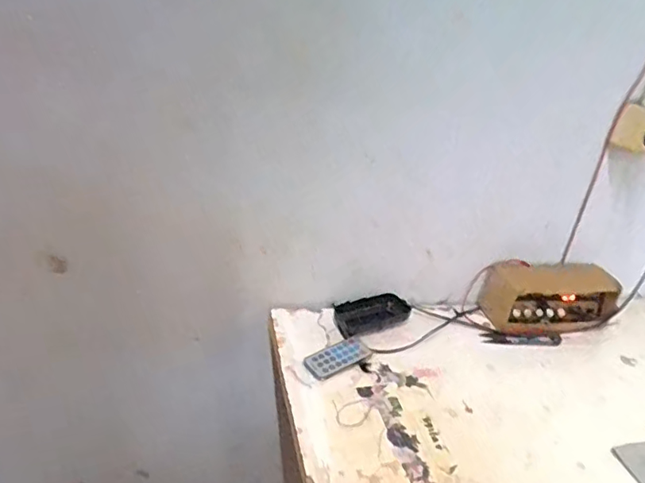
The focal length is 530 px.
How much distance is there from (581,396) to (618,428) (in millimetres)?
53

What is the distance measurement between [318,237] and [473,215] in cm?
23.1

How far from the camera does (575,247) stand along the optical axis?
2.636ft

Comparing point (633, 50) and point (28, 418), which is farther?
point (28, 418)

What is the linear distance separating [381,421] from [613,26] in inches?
21.50

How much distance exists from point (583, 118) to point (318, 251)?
396 millimetres

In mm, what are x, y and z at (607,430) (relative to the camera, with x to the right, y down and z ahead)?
(325, 216, 609)

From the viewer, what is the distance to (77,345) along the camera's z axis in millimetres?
740

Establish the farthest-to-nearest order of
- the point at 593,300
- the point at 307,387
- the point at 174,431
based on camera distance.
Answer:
the point at 174,431
the point at 593,300
the point at 307,387

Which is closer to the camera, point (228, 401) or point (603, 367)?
point (603, 367)

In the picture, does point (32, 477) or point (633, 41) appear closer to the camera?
point (633, 41)

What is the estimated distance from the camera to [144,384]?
804 mm

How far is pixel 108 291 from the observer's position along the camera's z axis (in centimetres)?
68.6

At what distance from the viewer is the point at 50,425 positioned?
0.802 meters

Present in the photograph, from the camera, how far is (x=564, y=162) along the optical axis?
74.1 cm

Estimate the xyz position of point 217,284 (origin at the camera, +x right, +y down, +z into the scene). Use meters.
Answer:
(-0.141, 0.058, 0.715)

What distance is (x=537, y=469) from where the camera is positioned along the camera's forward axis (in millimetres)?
553

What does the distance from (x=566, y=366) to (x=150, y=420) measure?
619mm

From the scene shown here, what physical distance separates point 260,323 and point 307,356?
13.9 cm

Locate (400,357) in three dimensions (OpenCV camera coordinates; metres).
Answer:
(0.100, 0.149, 0.684)

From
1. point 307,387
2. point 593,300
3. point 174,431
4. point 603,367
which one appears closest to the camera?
point 307,387

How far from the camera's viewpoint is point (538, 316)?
2.503ft

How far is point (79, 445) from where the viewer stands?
0.826m
